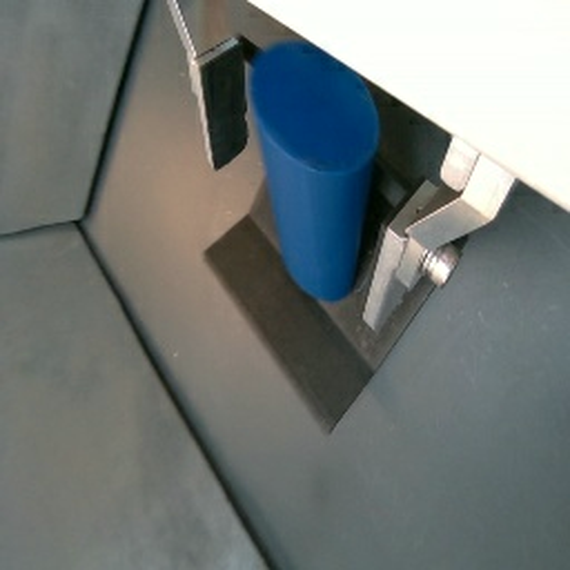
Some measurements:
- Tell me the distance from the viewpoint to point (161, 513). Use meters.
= 0.277
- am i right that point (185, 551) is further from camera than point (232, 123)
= yes
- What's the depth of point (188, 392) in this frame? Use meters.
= 0.309
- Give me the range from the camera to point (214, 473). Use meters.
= 0.289
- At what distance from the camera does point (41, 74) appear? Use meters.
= 0.307
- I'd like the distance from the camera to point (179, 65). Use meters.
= 0.282
